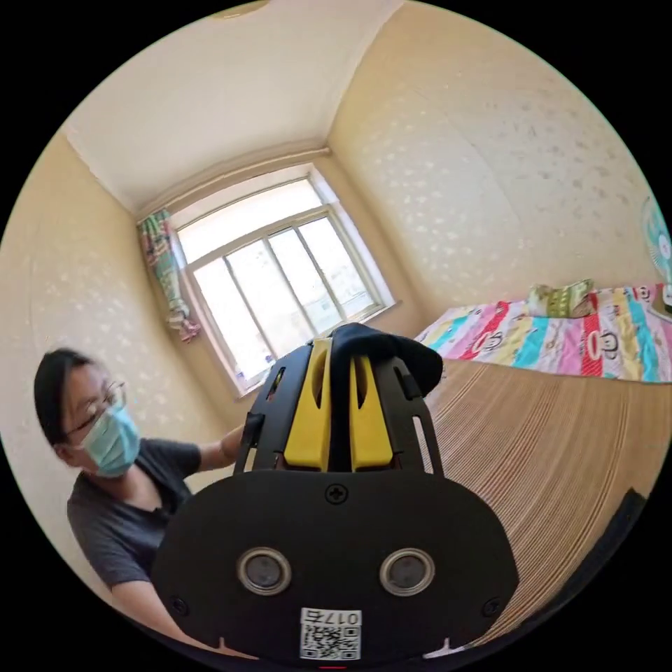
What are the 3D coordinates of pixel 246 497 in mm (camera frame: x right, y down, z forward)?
(-26, 43, 42)

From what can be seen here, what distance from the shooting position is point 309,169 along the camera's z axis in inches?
77.74

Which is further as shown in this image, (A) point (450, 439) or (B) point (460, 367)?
(B) point (460, 367)

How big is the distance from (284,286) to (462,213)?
1.809 m

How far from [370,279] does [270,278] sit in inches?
45.64

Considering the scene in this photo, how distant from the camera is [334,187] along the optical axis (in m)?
1.943

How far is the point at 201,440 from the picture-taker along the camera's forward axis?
123.6 cm

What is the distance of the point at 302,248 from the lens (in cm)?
209.1

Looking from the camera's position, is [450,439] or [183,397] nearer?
[450,439]

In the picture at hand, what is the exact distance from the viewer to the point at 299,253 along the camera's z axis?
6.819ft

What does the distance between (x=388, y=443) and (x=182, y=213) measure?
104.48 inches

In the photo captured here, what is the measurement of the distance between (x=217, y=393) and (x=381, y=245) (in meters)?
2.393

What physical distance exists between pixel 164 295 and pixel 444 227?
2.585m

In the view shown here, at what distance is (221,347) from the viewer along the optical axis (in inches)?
70.18

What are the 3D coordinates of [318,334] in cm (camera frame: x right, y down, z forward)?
(-20.4, -10.7, 206.4)

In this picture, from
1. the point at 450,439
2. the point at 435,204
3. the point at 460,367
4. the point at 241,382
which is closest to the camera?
the point at 450,439

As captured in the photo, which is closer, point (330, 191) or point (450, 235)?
point (450, 235)

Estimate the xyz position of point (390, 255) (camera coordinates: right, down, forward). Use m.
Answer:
(0.630, -1.052, 2.153)

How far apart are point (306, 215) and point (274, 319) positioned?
1315mm

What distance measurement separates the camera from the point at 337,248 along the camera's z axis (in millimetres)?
2230

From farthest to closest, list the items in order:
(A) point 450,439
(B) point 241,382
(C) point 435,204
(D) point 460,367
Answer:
(B) point 241,382 → (C) point 435,204 → (D) point 460,367 → (A) point 450,439

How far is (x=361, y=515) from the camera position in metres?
0.040

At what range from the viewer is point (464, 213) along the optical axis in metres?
1.139
